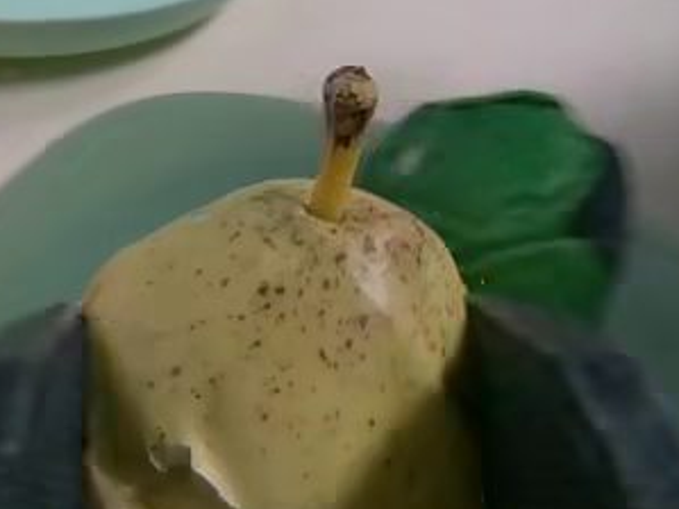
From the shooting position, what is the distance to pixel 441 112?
0.602ft

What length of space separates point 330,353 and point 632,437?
0.029m

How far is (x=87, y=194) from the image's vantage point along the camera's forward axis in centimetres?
21.1

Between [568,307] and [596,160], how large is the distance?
0.029m

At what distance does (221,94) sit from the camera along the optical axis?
253 mm

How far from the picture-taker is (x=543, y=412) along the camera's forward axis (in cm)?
8.4

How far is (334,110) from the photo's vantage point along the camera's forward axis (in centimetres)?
9.4

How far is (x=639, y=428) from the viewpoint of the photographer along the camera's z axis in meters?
0.076

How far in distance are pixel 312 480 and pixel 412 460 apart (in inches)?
0.44

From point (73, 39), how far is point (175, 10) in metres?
0.032

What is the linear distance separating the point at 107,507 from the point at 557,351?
45 mm

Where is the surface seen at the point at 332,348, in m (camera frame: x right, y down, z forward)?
(-0.001, 0.009, 0.090)

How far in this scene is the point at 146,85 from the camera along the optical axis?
0.249 metres

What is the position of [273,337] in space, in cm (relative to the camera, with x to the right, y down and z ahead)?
(-0.7, 0.8, 8.9)

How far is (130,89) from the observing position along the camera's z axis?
247mm

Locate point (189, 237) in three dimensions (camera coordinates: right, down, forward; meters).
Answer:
(-0.017, -0.002, 0.098)

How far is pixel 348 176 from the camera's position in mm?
98

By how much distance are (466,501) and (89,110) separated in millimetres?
174
